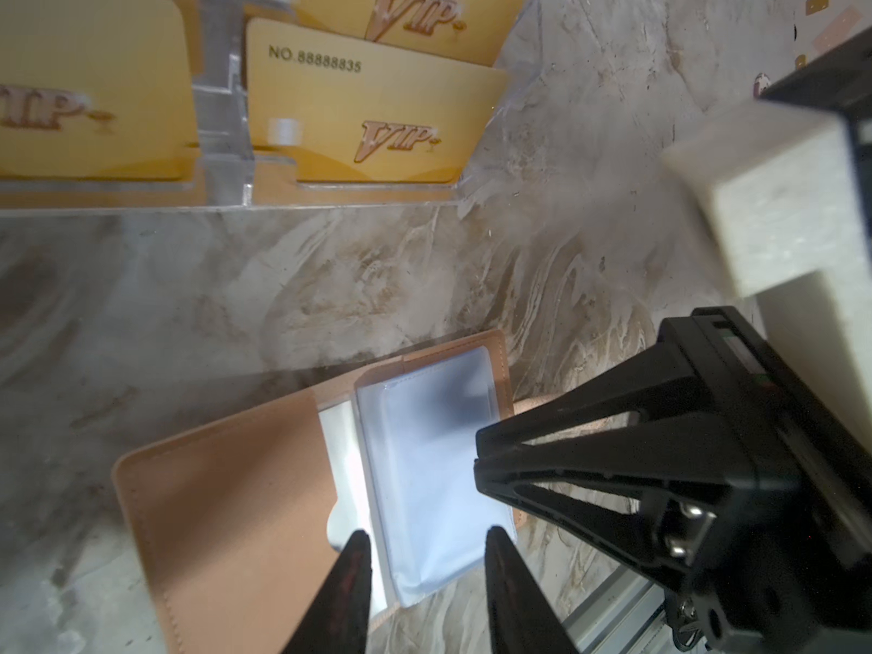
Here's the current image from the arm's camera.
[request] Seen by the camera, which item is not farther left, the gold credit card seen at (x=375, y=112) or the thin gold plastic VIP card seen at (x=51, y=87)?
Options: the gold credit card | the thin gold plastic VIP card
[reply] the gold credit card
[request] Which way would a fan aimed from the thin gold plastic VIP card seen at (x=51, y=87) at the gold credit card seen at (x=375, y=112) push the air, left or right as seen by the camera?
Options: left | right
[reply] right
